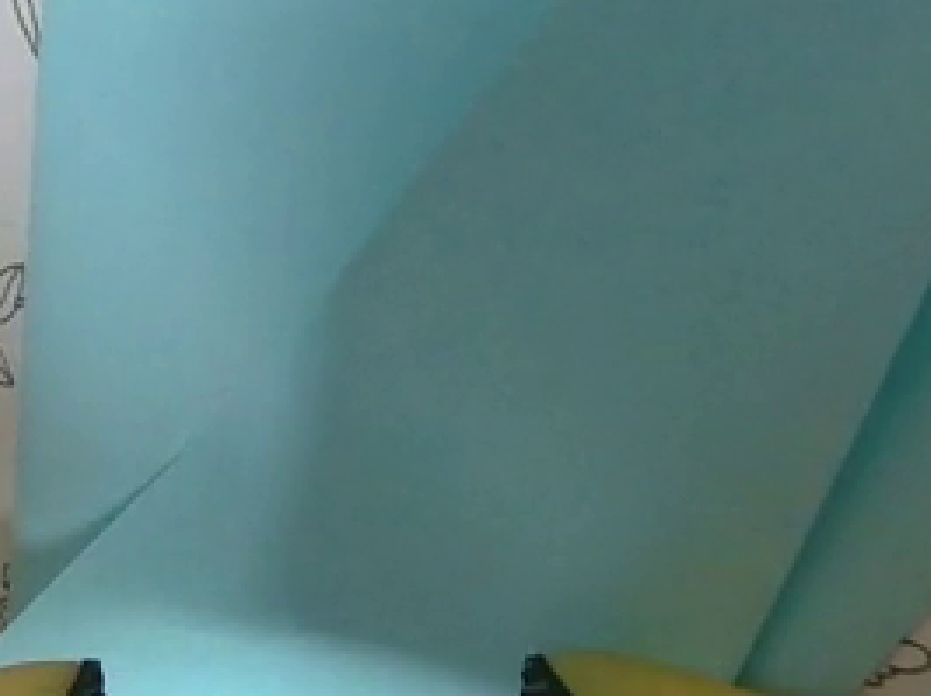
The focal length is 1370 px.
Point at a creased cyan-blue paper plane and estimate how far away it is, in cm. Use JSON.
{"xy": [565, 410], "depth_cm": 8.8}
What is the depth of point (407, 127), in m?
0.092
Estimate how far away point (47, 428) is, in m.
0.116
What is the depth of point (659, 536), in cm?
8.6
